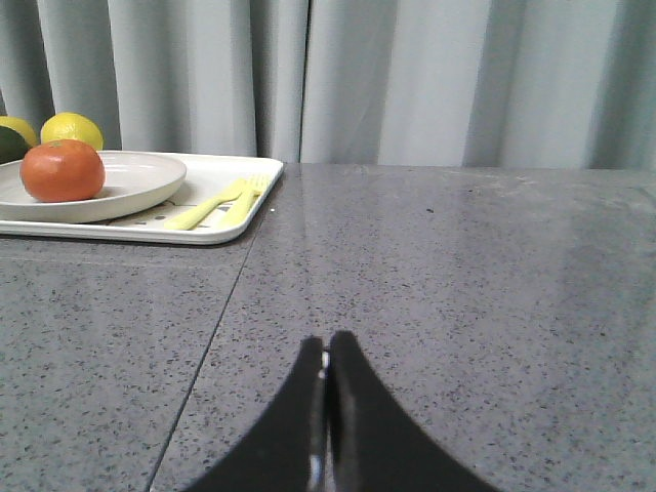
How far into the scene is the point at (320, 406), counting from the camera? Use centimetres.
8.3
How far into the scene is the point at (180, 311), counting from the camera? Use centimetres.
32.8
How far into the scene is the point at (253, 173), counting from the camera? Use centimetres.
63.1
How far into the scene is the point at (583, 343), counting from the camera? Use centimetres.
30.4
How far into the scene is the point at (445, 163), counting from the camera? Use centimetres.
71.7
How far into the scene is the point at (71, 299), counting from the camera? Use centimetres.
33.9
